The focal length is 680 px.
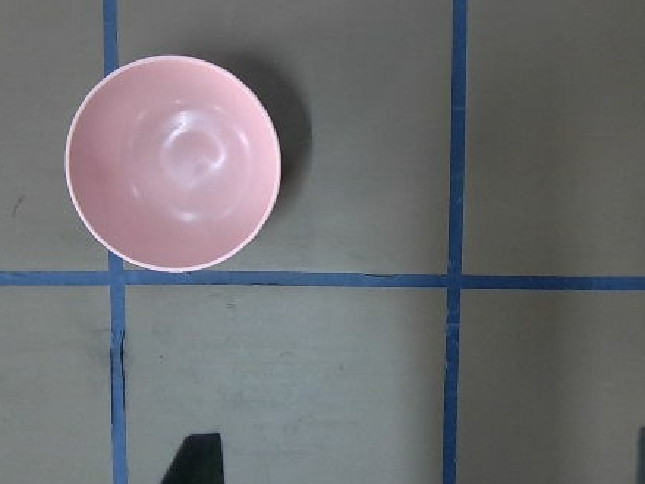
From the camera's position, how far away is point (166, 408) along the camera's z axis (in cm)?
51.1

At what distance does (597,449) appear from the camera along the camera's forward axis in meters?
0.485

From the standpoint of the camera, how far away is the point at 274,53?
46.7 centimetres

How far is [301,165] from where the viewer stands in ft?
1.562

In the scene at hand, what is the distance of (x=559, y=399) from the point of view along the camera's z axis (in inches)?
18.99

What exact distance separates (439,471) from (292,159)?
0.817ft

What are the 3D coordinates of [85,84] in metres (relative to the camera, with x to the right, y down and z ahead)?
(-0.165, -0.110, 0.483)

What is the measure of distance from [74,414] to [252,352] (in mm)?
140

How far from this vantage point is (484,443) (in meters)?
0.492

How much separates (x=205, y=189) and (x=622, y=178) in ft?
0.945

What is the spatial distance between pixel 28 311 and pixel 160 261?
5.29 inches

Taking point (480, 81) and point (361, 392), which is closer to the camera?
point (480, 81)

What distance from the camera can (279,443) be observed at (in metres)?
0.507

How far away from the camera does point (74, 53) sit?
1.576 ft

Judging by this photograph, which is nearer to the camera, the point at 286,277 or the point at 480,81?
the point at 480,81

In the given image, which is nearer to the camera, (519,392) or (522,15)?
(522,15)

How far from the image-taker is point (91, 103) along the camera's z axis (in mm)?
430

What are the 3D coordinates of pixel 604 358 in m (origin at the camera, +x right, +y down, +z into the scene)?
(0.200, 0.083, 0.475)

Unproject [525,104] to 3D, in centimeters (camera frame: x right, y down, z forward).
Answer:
(14.0, -9.4, 45.5)

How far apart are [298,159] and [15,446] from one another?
0.299 m

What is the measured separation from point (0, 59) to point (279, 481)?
36.0 centimetres
